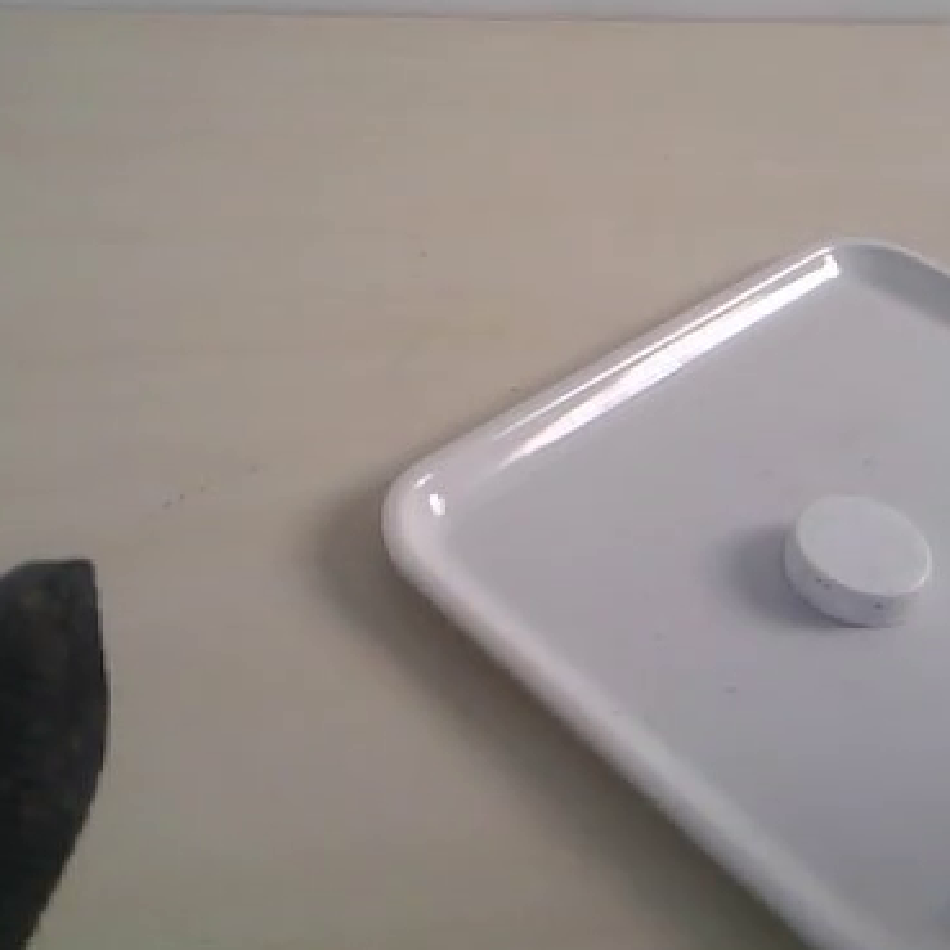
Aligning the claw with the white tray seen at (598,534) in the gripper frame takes 14 millimeters to the right and 118 millimeters down.
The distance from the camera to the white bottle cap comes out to 357 millimeters.
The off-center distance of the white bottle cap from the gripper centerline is 86 millimeters to the right.
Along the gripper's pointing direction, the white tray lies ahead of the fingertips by 228 millimeters.
